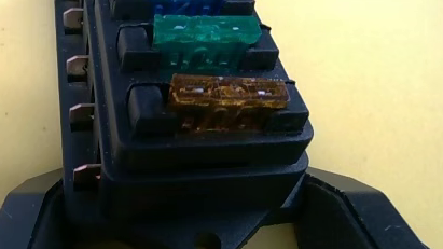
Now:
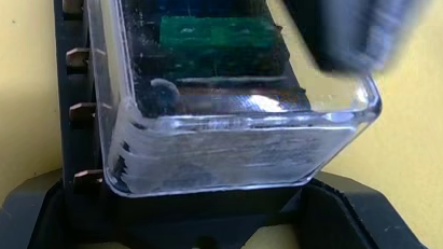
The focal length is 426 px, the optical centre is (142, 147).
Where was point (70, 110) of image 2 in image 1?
on the gripper
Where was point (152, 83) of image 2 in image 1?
moved
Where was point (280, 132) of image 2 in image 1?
moved
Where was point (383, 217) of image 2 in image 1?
on the gripper
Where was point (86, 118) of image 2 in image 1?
on the gripper
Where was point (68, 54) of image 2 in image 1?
on the gripper
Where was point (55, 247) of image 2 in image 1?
on the gripper
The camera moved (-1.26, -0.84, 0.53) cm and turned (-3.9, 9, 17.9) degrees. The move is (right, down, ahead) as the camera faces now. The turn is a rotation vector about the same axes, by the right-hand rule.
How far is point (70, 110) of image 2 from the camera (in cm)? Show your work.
In image 1: it moves with the camera, so can't triangulate
Estimated depth ≈ 8.8 cm
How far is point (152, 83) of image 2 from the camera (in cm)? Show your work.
In image 1: it moved, so can't triangulate
Estimated depth ≈ 6.8 cm
